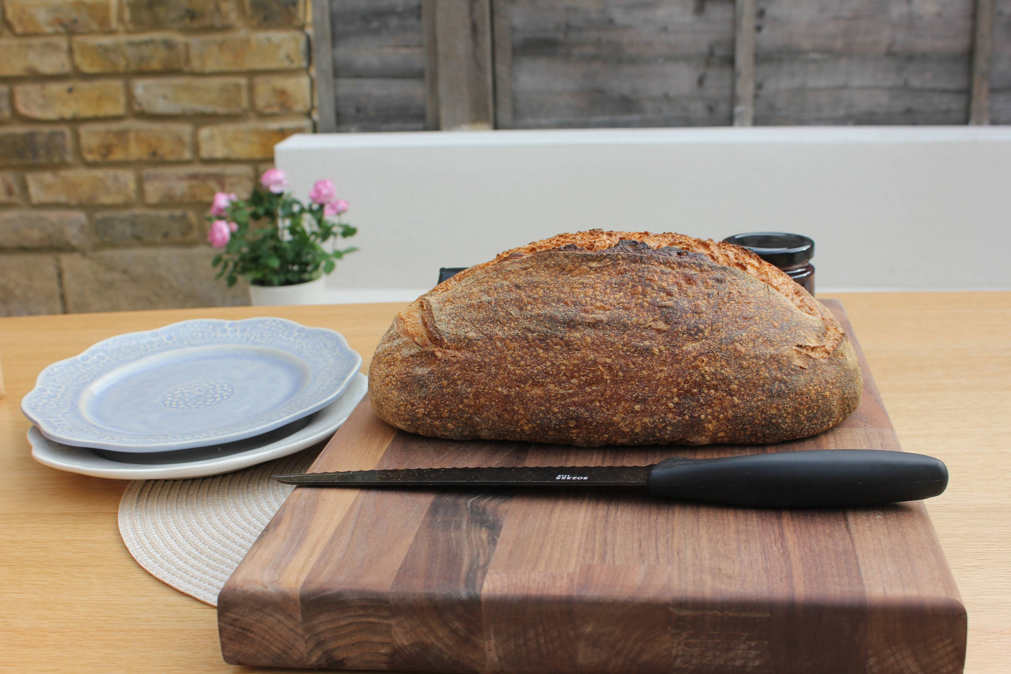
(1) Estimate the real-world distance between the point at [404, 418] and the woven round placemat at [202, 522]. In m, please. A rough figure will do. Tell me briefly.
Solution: Straight line: 0.12 m.
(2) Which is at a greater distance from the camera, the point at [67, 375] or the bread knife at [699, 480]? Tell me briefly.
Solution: The point at [67, 375], by depth.
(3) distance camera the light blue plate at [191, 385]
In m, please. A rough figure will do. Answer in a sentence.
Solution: It's 0.82 m away.
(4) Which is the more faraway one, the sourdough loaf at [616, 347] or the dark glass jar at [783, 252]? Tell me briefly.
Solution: The dark glass jar, I'd say.
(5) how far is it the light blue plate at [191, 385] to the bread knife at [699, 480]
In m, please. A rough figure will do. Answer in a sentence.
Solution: They're about 0.35 m apart.
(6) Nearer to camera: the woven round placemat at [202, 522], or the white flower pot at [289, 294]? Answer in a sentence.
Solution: That would be the woven round placemat.
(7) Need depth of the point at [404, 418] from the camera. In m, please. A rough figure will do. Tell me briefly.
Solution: Approximately 0.72 m.
